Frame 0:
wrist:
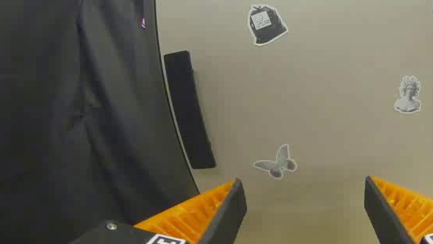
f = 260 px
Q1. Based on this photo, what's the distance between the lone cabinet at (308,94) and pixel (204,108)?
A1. 4.7 inches

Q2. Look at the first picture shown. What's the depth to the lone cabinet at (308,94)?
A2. 10.5 inches

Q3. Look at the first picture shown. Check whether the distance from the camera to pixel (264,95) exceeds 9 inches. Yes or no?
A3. yes

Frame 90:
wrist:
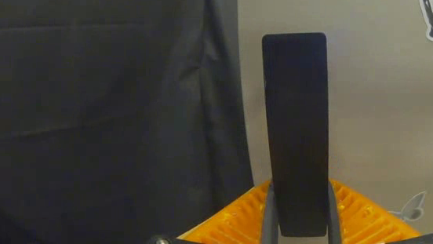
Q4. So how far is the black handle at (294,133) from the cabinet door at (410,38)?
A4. 3.9 inches

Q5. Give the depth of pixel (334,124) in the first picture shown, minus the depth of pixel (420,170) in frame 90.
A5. 5.1 inches

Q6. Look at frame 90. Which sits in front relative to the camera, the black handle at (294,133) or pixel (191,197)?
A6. the black handle at (294,133)

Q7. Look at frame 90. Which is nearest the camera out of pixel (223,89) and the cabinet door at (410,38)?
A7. the cabinet door at (410,38)

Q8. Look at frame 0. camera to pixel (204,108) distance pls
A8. 11.9 inches

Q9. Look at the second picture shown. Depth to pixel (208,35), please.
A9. 47.5 inches

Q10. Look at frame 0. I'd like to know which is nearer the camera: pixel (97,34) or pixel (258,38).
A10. pixel (258,38)

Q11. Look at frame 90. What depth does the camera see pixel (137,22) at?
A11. 41.8 inches

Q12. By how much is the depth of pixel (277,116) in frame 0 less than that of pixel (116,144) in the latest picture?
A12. 32.1 inches

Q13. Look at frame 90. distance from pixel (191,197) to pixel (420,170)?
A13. 49.7 inches

